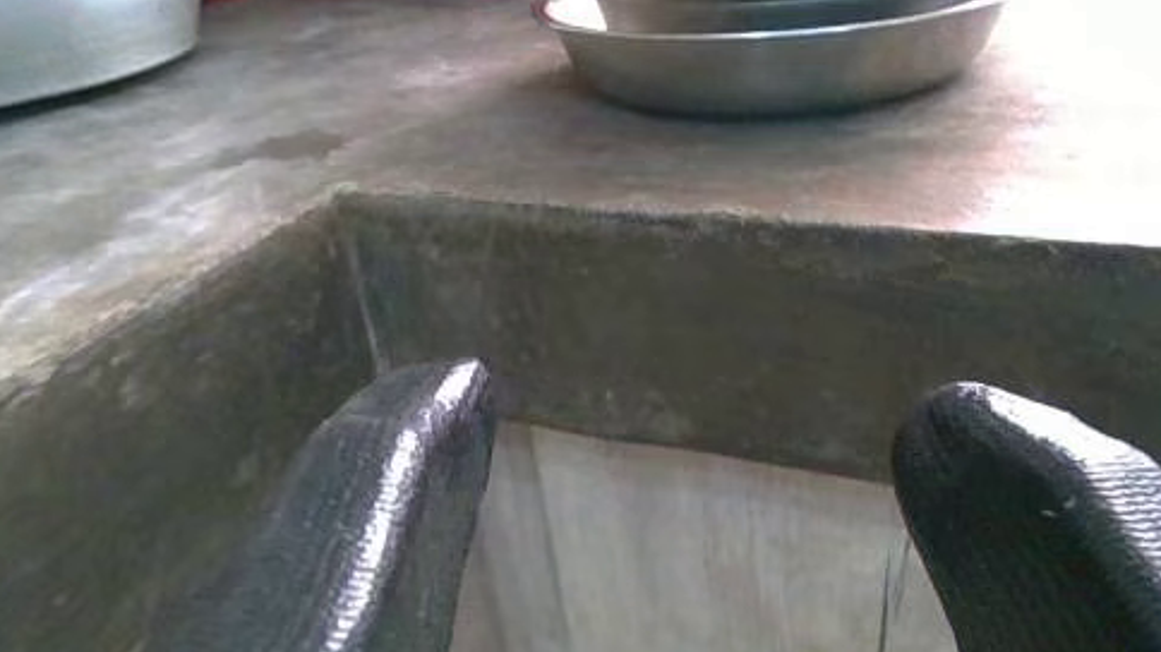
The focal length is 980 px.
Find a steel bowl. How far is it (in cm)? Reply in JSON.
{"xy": [852, 65], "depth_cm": 28.6}
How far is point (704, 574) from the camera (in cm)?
34.2
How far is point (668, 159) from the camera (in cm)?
28.7
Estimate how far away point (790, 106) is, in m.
0.302
